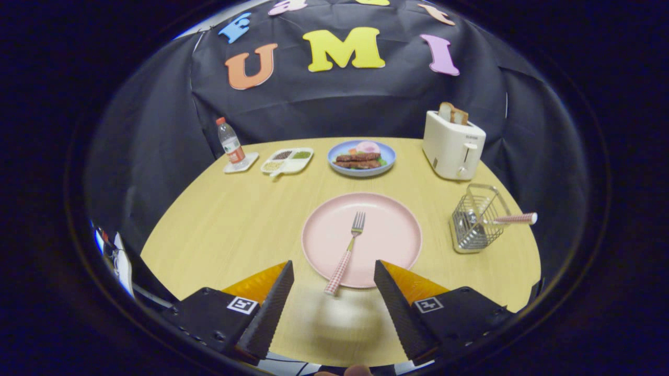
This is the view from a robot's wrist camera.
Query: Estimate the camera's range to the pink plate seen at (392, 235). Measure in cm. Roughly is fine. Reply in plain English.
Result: The pink plate seen at (392, 235) is at a depth of 28 cm.
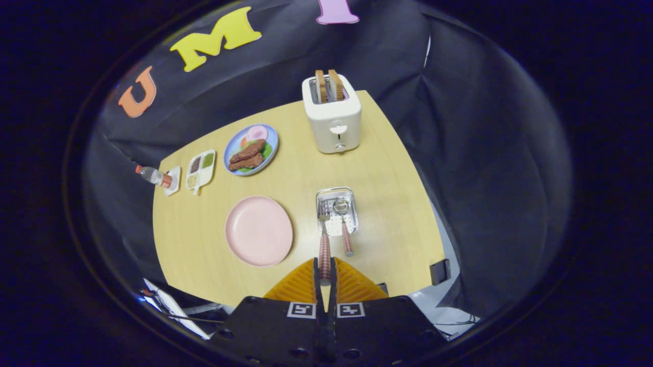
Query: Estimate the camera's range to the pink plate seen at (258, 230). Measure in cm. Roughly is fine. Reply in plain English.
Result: The pink plate seen at (258, 230) is at a depth of 39 cm.
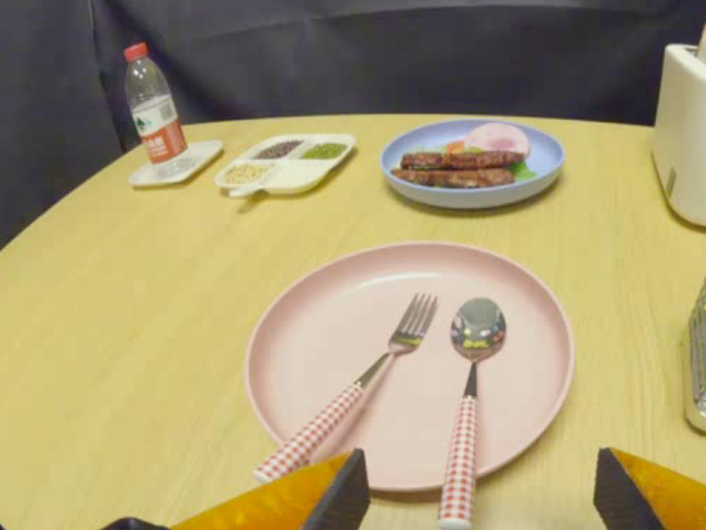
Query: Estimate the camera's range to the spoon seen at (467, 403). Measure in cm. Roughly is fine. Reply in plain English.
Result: The spoon seen at (467, 403) is at a depth of 23 cm.
